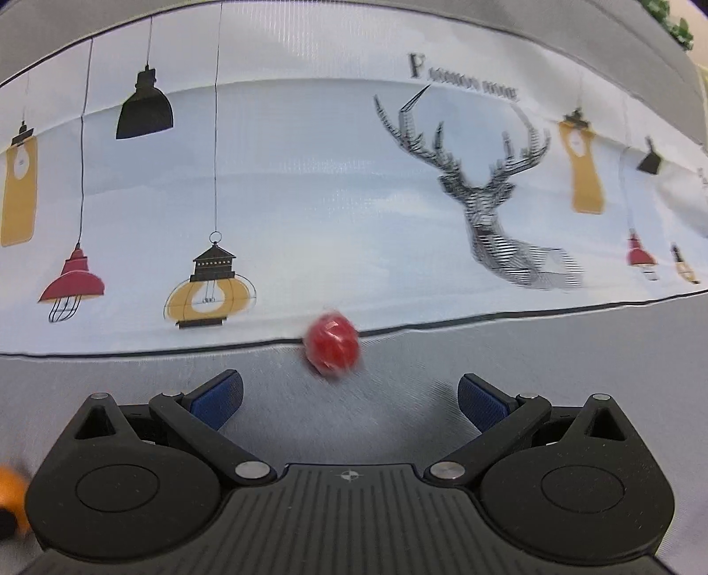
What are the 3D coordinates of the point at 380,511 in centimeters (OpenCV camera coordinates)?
(0.5, 3.6, 4.7)

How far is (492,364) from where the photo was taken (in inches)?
7.24

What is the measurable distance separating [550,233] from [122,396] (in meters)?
0.377

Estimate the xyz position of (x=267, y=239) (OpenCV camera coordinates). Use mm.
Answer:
(-63, -43, 242)

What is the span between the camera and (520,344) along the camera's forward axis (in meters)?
0.197

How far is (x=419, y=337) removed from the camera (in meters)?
0.200

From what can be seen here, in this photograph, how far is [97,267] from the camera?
0.701 feet

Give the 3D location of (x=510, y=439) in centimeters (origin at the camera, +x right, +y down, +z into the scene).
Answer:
(3.7, 3.4, 6.6)

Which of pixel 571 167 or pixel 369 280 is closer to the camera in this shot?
pixel 369 280

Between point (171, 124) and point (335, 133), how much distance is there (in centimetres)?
13.8

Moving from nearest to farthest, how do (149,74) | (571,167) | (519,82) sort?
(149,74) → (519,82) → (571,167)

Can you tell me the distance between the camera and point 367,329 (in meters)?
0.202

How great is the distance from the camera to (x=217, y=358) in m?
0.178

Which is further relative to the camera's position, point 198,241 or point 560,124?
point 560,124

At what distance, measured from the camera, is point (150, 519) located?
0.123 feet

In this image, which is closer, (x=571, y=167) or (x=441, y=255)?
(x=441, y=255)

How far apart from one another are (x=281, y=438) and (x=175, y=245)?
6.77 inches

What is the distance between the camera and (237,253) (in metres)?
0.235

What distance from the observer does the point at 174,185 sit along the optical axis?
0.758 ft

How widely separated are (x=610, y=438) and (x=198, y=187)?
28.8cm

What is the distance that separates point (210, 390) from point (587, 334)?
252 mm

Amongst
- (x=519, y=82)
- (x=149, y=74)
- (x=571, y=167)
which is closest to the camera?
(x=149, y=74)

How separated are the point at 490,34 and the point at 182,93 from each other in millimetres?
295
